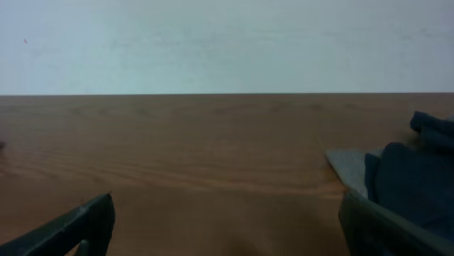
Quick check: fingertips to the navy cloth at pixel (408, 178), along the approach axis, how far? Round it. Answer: 16 cm ahead.
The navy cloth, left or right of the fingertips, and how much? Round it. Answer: About 23 cm to the right.
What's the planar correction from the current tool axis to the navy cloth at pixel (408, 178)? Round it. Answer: It's 23 cm to the right and 11 cm down.
